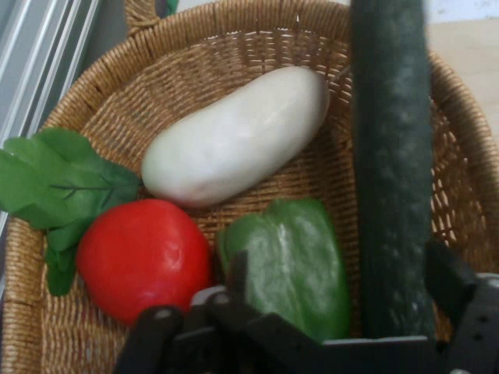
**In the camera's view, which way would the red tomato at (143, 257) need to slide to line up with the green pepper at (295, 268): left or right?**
right

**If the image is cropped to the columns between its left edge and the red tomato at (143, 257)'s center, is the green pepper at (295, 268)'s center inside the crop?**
no

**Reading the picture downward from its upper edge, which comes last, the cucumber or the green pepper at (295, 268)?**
the green pepper

